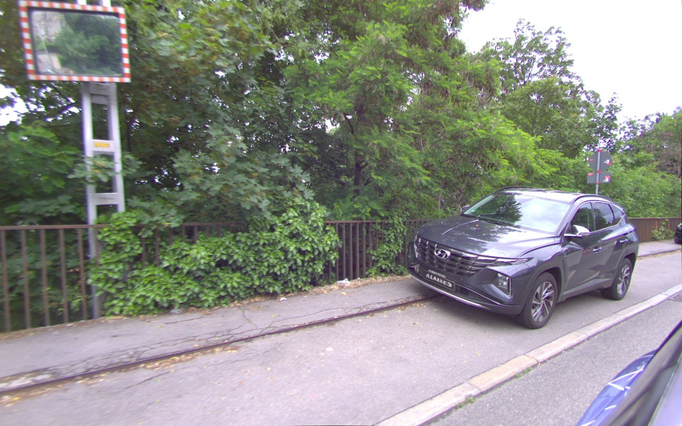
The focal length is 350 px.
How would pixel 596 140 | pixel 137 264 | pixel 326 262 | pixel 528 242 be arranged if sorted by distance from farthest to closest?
pixel 596 140
pixel 326 262
pixel 528 242
pixel 137 264

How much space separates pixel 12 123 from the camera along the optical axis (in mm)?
4170

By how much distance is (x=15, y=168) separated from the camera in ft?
12.1

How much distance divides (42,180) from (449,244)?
4.89 meters

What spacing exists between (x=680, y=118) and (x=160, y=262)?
35.7 m

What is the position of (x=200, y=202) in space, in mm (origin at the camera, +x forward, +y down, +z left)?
(4622, -81, 1778)

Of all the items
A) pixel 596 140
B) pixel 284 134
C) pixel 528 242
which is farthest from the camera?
pixel 596 140

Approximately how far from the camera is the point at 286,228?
4834 mm

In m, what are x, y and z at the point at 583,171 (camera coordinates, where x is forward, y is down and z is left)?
(14.00, -1.44, -9.80)

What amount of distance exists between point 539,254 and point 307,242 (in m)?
2.85

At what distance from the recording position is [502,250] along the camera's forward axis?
4.12 metres

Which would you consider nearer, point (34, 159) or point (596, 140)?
point (34, 159)

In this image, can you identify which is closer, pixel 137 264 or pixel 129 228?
pixel 137 264

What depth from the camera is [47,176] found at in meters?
4.09

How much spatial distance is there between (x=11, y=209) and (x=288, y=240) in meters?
3.06

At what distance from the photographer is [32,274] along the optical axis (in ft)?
12.6

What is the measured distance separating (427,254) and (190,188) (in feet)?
10.2

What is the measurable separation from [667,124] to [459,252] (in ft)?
117

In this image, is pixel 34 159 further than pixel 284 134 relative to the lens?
No

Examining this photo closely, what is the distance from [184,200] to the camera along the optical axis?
425 centimetres

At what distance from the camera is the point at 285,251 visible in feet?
15.1

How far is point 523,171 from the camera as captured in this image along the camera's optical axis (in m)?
11.0

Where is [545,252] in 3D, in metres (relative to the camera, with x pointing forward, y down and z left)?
(4.13, 0.49, -2.45)
